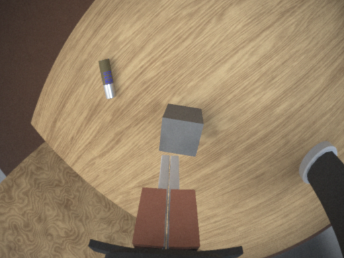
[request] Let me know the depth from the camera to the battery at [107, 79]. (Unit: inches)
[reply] 7.0 in
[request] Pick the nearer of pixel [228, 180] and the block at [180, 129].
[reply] the block at [180, 129]
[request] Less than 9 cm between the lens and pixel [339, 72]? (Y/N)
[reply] N
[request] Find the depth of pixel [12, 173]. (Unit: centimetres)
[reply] 31.3 cm
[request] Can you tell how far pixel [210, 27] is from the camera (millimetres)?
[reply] 149 mm
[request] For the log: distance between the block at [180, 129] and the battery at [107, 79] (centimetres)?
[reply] 10.9 cm
